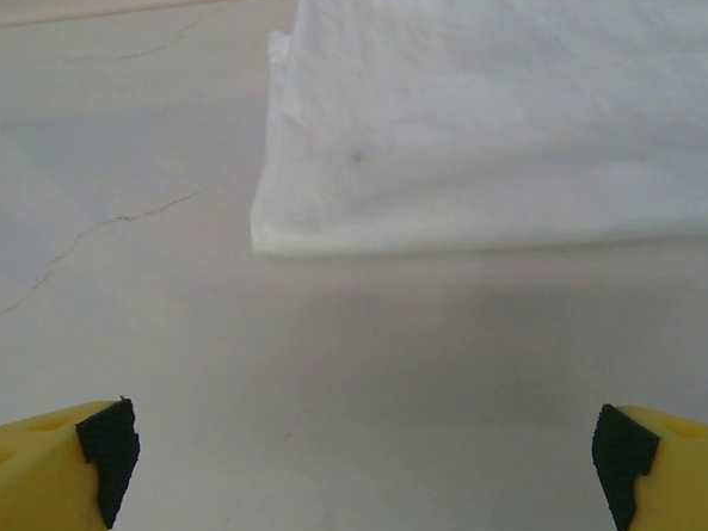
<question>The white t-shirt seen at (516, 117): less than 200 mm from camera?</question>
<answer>No</answer>
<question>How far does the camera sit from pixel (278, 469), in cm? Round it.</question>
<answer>Approx. 18 cm</answer>
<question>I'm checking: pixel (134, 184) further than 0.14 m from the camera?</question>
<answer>Yes</answer>
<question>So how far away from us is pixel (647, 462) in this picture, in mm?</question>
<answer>Approx. 78 mm</answer>
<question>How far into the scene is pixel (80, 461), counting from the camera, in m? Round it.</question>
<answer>Approx. 0.08 m</answer>
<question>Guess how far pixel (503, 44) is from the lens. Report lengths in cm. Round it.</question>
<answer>Approx. 29 cm</answer>
